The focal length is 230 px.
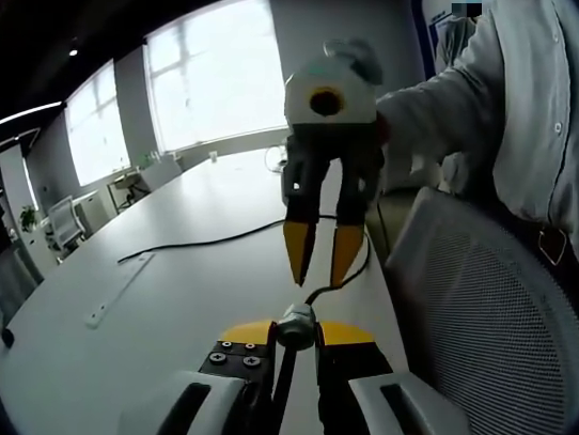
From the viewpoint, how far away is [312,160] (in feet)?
0.62

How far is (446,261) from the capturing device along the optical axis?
24.0 cm

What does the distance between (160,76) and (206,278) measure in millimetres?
2994

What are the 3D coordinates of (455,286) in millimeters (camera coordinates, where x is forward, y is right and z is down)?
(213, 203, 85)

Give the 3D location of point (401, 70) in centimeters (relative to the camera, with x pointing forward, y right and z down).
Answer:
(175.3, 113.3, -152.1)

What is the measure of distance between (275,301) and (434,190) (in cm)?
30.7

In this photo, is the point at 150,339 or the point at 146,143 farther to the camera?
the point at 146,143

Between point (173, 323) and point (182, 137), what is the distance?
2.70 m

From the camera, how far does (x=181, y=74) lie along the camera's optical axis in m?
2.13

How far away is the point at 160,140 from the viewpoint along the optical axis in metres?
2.51

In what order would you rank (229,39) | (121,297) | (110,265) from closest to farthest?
(121,297)
(110,265)
(229,39)

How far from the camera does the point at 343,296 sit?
13.42 inches

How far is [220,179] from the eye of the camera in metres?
1.20

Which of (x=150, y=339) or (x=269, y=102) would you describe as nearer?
(x=150, y=339)

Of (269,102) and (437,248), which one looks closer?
(437,248)

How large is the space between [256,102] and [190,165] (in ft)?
3.60

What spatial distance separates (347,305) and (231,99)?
249.6 centimetres

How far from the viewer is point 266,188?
0.91 m

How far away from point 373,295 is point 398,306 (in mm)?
47

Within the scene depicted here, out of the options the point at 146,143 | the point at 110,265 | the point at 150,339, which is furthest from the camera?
the point at 146,143

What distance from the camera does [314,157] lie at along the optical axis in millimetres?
189

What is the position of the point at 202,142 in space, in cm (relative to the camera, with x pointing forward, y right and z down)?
(243.9, -103.2, -88.5)

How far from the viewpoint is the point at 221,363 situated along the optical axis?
0.225ft
